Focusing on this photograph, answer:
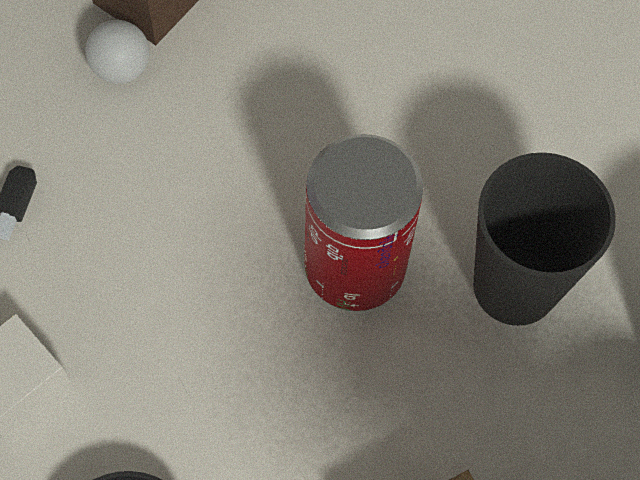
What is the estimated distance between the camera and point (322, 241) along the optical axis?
73.5 cm

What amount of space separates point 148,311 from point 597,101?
339 millimetres

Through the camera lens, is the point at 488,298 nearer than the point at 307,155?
Yes

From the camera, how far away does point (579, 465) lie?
77.9cm

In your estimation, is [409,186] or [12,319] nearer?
[409,186]

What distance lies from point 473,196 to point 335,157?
159mm

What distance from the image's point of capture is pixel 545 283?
720 millimetres

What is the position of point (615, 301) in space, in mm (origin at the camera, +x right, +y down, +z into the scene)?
(190, 40, 823)

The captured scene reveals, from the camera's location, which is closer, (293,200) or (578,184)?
(578,184)

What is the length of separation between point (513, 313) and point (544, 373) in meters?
0.046

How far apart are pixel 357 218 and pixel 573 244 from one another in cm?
15.5

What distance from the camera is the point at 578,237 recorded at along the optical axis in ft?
2.542

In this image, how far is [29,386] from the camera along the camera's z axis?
0.760 m

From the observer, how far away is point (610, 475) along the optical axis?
0.777 meters

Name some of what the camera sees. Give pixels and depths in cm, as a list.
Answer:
- ball [117, 51]: 84.4 cm
- cup [538, 234]: 81.0 cm

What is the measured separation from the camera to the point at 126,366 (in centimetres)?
79.8

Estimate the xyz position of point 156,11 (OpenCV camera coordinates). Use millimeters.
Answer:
(-110, -154, 861)

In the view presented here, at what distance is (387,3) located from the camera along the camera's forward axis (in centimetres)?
91.1
